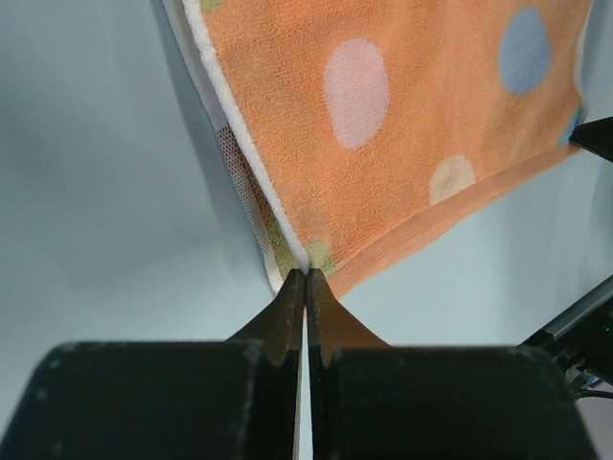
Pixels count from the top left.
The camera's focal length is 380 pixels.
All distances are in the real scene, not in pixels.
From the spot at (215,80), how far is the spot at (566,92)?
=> 23.8 centimeters
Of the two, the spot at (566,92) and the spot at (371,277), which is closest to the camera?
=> The spot at (371,277)
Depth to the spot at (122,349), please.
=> 3.4 centimeters
